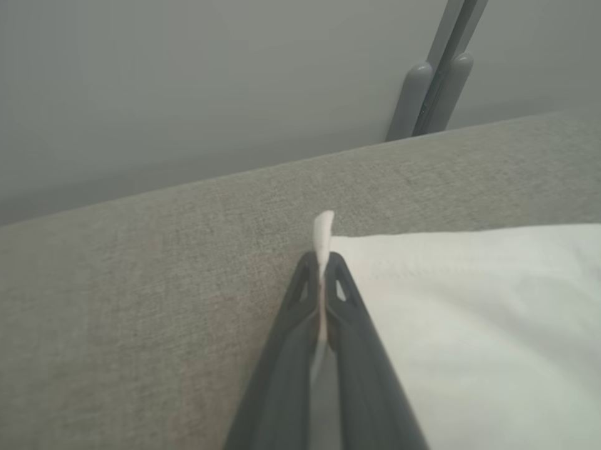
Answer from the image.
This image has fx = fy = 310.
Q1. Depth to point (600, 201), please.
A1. The camera sees point (600, 201) at a depth of 126 millimetres.

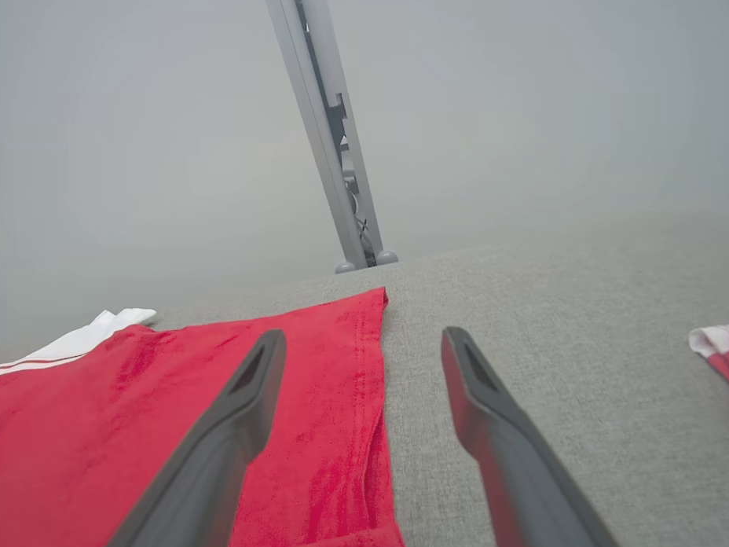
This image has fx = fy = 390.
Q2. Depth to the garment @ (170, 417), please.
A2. The camera sees the garment @ (170, 417) at a depth of 244 millimetres.

